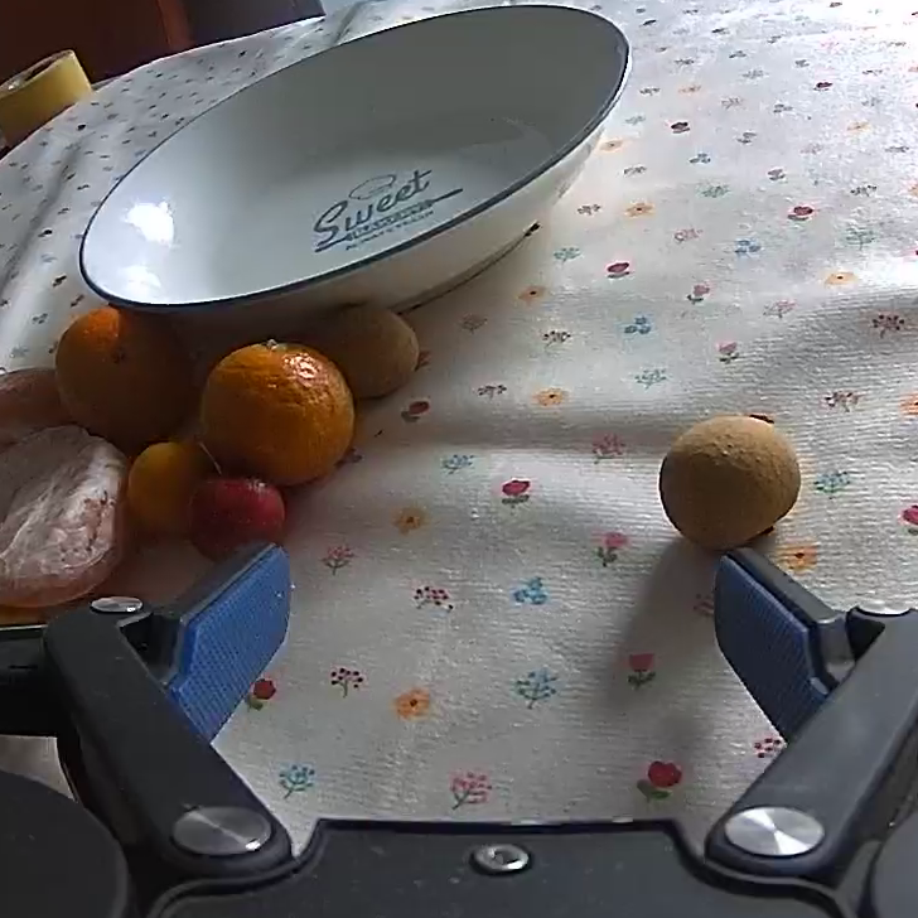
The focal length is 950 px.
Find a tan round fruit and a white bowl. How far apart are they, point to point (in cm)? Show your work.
Tan round fruit: pixel (726, 472), depth ~ 17.2 cm
White bowl: pixel (377, 170), depth ~ 36.0 cm
Offset in the image plane ~ 12.6 cm
Depth offset = 36.0 - 17.2 = 18.8 cm
Total distance = sqrt(offset in the image plane**2 + depth offset**2) = sqrt(12.6**2 + 18.8**2) = 22.6 cm
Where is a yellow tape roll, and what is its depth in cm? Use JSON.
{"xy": [54, 85], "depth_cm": 61.3}
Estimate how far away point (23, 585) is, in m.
0.20
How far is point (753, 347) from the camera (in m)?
0.22
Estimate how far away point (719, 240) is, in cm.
26.5
